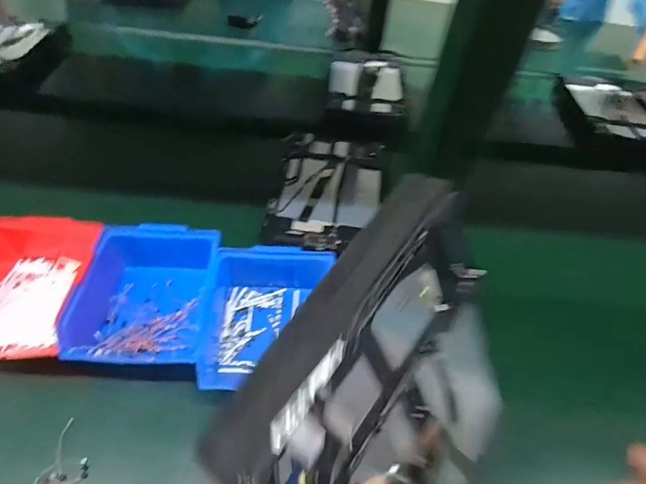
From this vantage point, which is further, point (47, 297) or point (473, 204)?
point (473, 204)

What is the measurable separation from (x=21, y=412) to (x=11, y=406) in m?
0.011

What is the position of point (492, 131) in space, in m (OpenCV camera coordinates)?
(0.509, -0.333, 1.242)

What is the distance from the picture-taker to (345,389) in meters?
0.160

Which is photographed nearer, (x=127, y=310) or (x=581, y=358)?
(x=127, y=310)

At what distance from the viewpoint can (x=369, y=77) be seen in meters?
0.831

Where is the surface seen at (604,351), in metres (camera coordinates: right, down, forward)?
(0.534, 0.209, 0.788)

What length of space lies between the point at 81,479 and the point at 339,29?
0.964 meters

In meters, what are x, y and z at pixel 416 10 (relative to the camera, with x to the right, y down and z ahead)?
(0.193, -0.476, 0.850)

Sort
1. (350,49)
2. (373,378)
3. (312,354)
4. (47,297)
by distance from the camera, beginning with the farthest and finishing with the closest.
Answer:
(350,49)
(47,297)
(373,378)
(312,354)

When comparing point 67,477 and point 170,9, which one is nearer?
point 67,477

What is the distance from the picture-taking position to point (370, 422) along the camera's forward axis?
181 mm

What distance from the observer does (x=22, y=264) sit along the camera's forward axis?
0.455 meters

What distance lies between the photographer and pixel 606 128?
734 mm

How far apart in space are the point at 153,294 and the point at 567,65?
1337mm

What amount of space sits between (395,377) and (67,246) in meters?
0.479

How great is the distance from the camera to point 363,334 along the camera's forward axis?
158mm

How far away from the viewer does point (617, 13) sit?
1135 mm

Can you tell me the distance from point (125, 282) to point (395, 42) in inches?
29.46

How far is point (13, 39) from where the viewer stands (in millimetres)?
769

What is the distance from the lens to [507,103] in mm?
1205

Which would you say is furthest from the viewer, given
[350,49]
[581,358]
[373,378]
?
[350,49]

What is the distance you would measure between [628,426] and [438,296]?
0.769m
